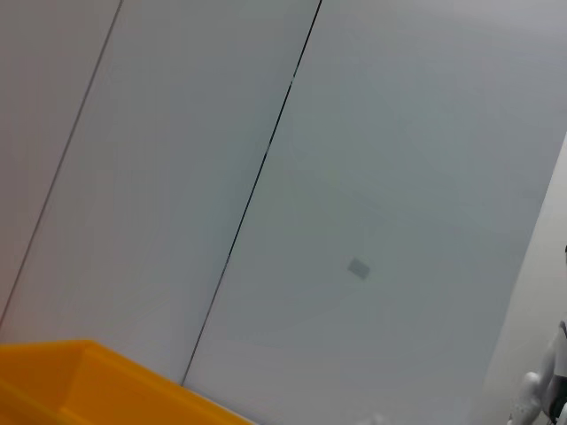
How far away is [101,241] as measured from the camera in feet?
1.80

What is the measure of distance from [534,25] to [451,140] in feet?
0.66

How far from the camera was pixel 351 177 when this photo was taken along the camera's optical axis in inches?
31.98

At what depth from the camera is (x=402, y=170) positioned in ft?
2.60

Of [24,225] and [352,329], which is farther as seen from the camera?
[352,329]

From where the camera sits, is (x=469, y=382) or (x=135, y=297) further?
(x=469, y=382)

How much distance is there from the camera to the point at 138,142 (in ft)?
1.82

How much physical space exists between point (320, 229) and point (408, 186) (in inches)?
5.68

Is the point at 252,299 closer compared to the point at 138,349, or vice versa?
the point at 138,349

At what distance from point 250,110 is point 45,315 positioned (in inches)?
15.36

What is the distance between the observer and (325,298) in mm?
796

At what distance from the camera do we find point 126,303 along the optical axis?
2.053 ft

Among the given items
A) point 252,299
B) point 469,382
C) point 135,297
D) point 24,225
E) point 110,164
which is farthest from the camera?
point 252,299

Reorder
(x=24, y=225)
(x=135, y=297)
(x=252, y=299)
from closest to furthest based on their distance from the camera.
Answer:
(x=24, y=225)
(x=135, y=297)
(x=252, y=299)

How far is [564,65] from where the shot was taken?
756mm

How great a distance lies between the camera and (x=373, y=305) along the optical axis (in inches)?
30.59

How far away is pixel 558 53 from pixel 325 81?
329 millimetres

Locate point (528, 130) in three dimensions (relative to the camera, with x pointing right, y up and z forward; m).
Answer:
(0.348, 0.117, 0.756)

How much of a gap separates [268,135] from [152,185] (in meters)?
0.29

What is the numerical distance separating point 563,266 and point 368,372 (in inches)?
76.42

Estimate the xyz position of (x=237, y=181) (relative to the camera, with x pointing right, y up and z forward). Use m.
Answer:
(-0.058, 0.050, 0.795)

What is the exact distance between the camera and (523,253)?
737 millimetres

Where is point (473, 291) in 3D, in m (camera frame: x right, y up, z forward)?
(0.269, -0.106, 0.745)
